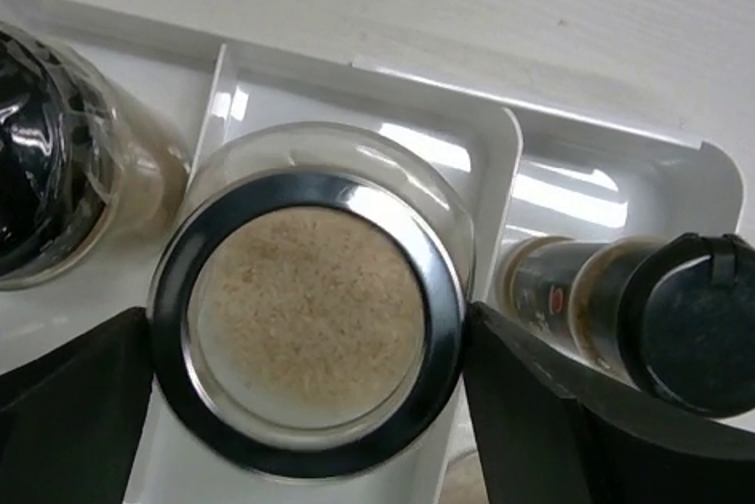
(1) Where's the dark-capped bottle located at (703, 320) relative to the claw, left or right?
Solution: right
